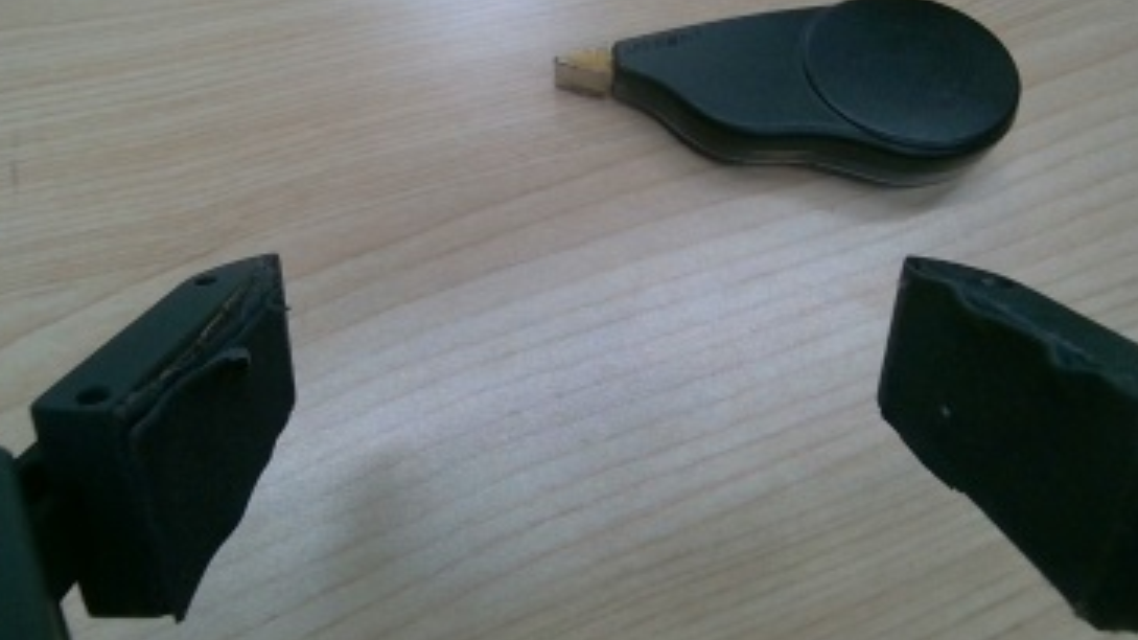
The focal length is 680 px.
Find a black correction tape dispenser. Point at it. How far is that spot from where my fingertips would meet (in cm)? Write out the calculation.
Where the fingertips would meet: at (575, 321), depth ≈ 11.4 cm
Black correction tape dispenser: at (866, 86), depth ≈ 15.1 cm
Forward = object depth - fingertip depth = 15.1 - 11.4 = 3.7 cm
Right of the fingertips ≈ 6.8 cm
Down from the fingertips ≈ -5.0 cm
Distance = √(forward² + right² + down²) = √(3.7² + 6.8² + (-5.0)²) = 9.2 cm
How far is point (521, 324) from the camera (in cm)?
14.1
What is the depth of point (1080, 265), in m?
0.15
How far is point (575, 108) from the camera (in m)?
0.17
